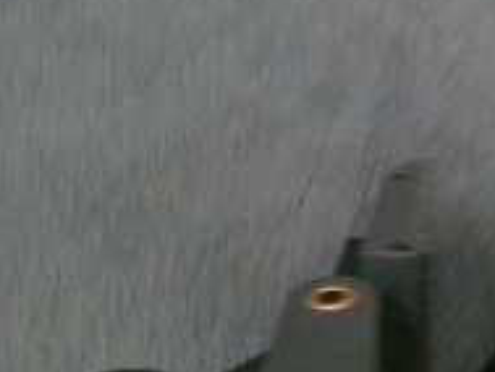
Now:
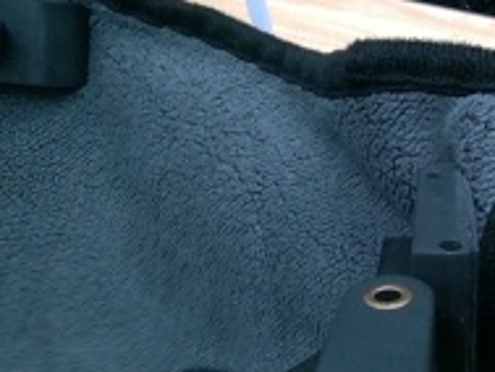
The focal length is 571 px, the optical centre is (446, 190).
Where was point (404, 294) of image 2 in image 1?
on the gripper
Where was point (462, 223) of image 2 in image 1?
on the gripper
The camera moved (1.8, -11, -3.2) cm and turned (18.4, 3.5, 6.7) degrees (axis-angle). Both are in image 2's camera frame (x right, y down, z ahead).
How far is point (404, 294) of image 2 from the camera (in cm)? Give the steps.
Same point in image 1: it moves with the camera, so can't triangulate
Depth by eye ≈ 6.9 cm
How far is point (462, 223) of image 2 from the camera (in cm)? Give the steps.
Same point in image 1: it moves with the camera, so can't triangulate
Depth by eye ≈ 7.8 cm
